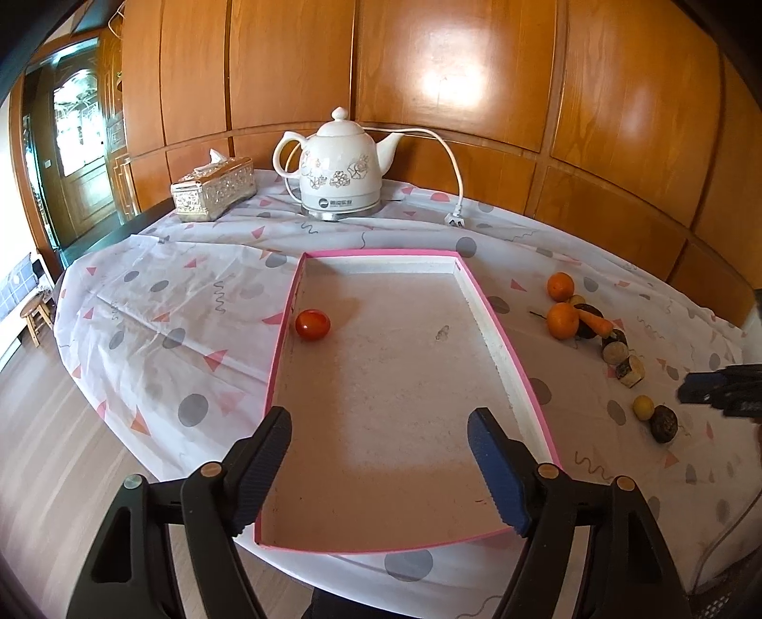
Operator: Compare the depth of the white kettle and the carrot. Which is farther?
Robot: white kettle
Operator: At what distance from the camera does the pink-rimmed tray appear? Answer in millimetres. No need to be exact. Number only.
Robot: 180
Operator: The red tomato: how wide? Answer in millimetres. No need to be exact. Number only.
Robot: 32
